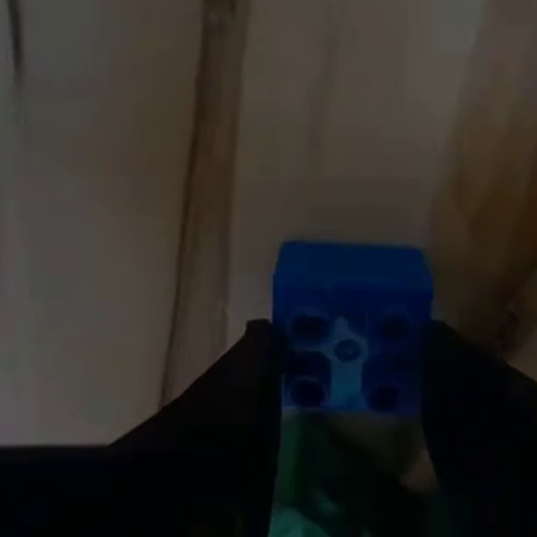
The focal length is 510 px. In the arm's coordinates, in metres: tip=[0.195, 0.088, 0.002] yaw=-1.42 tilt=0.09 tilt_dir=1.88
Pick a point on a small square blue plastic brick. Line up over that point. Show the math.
Small square blue plastic brick: pixel (350, 288)
Going straight down, the gripper lands at: (357, 348)
Gap right in the picture ≈ -0.001 m
Gap up in the picture ≈ 0.017 m
Picture right, in the arm's axes = (cos(yaw), sin(yaw)) = (cos(-1.42), sin(-1.42)) = (0.150, -0.989)
Picture up, in the arm's axes = (-sin(yaw), cos(yaw)) = (0.989, 0.150)
Move = gap right × picture right + gap up × picture up = -0.001 × (0.150, -0.989) + 0.017 × (0.989, 0.150) = (0.017, 0.004) m
Target = tip + move = (0.195, 0.088) + (0.017, 0.004) = (0.212, 0.092) m
Length of the move = √(0.017² + 0.004²) = 0.017 m
Lined up to begin with (within 0.02 m)? 0.017 < 0.02, so yes
